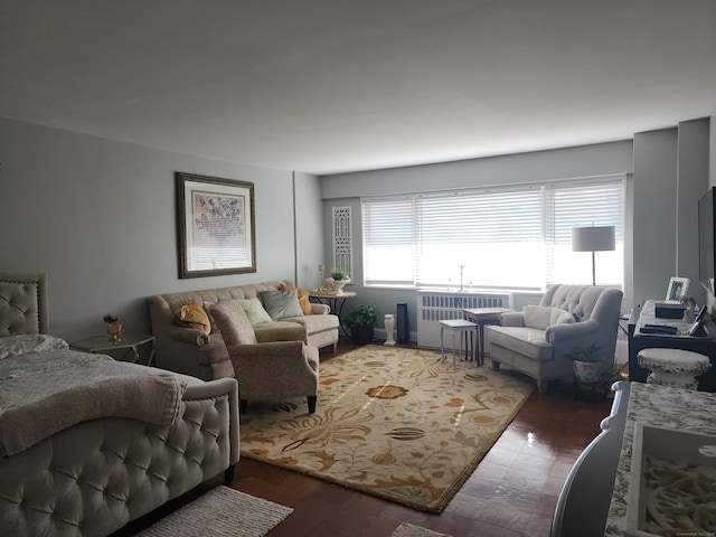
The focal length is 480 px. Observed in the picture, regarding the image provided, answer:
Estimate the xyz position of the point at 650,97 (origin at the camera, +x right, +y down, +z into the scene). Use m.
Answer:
(2.21, -1.29, 3.63)

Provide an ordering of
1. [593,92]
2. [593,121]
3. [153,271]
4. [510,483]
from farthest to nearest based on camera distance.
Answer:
[153,271] > [593,121] > [593,92] > [510,483]

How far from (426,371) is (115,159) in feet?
12.7

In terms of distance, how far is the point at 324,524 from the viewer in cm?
249

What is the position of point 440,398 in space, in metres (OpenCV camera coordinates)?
(0.75, 1.19, 4.39)

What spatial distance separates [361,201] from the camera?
23.9ft

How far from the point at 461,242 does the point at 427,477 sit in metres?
4.06

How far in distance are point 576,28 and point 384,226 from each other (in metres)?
4.88

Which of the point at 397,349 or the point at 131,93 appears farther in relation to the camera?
the point at 397,349

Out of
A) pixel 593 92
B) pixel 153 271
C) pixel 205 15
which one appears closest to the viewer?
pixel 205 15

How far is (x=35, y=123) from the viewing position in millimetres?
4062

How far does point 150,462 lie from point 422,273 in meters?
5.01

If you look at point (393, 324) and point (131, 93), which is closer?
point (131, 93)

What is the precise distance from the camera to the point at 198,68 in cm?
283

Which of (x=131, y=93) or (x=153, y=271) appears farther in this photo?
(x=153, y=271)

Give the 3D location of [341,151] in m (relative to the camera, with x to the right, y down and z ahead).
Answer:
(-0.19, -1.34, 5.50)

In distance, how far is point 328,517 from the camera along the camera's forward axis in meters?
2.55

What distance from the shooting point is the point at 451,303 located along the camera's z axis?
638 centimetres

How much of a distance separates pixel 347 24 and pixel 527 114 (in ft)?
7.51

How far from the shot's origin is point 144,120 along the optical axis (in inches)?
156

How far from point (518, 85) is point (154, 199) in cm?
378

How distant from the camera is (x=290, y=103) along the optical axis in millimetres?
3566

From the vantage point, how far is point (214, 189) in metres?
5.76
